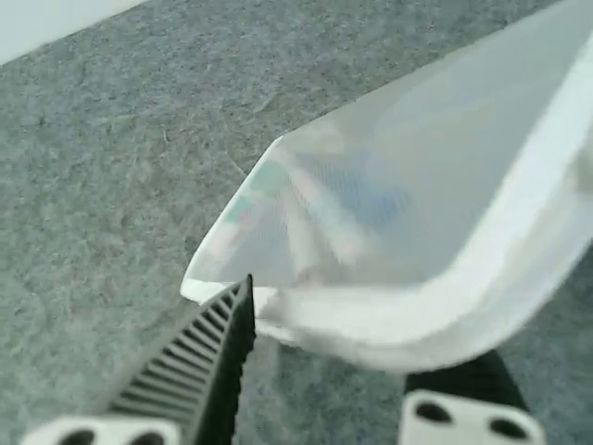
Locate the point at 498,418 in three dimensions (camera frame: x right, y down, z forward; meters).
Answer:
(0.035, 0.033, 0.073)

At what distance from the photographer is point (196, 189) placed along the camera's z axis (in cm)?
27.4

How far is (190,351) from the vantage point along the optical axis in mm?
94

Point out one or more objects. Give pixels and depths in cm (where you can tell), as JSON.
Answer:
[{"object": "pouch", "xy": [445, 184]}, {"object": "stationery", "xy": [343, 198], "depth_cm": 24.0}]

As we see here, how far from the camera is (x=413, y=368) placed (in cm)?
8.7

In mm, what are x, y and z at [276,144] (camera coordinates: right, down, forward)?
(-14, -57, 280)

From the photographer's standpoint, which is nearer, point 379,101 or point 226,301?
point 226,301

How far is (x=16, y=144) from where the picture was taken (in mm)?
308

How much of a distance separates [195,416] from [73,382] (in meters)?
0.192

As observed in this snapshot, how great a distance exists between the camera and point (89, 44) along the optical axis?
34.2cm

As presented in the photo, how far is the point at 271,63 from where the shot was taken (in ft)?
1.024

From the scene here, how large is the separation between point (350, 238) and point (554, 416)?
12.9cm

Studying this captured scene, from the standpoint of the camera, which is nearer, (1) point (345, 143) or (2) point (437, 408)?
(2) point (437, 408)

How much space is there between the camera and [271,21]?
0.330 meters

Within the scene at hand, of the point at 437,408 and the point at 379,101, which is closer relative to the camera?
the point at 437,408

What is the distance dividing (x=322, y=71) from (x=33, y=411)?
0.278m

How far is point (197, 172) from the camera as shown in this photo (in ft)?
0.915
